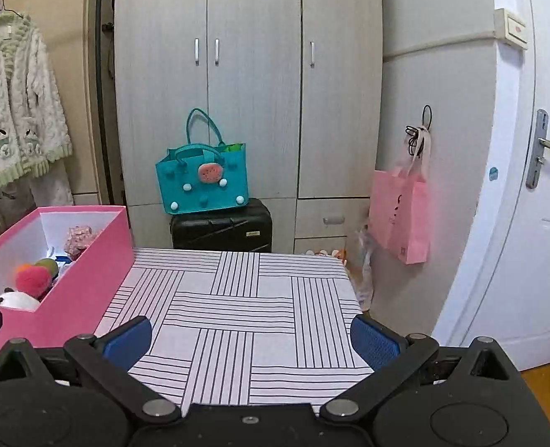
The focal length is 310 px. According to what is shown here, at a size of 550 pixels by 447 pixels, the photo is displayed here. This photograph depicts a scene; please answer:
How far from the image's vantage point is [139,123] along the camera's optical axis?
1.041m

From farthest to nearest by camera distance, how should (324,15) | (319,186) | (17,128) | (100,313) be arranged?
(319,186)
(324,15)
(17,128)
(100,313)

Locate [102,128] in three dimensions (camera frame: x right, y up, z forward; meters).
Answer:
(-0.524, 0.308, 0.824)

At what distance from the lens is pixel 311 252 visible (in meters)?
1.409

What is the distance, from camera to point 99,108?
2.619 feet

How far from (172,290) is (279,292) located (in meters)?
0.167

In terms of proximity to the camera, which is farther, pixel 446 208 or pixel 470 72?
pixel 446 208

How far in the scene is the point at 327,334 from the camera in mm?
389

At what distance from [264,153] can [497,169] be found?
834 millimetres

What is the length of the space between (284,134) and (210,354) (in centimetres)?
97.6

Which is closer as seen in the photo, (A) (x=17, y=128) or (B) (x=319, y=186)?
(A) (x=17, y=128)

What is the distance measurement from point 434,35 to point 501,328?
1009 millimetres

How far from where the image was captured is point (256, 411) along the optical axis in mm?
52

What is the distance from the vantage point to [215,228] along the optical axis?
3.377 feet

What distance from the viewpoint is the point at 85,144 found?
3.682 ft

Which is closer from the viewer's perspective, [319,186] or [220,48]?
[220,48]

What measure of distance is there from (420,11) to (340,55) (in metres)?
0.379

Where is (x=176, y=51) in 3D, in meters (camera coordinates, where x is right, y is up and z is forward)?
(-0.341, 0.636, 0.964)

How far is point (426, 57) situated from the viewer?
84.5cm

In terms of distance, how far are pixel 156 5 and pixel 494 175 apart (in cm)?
121.0

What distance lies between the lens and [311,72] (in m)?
1.089

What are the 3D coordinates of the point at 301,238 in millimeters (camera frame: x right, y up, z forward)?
(119, -68, 1380)

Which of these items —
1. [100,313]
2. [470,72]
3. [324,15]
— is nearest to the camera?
[100,313]
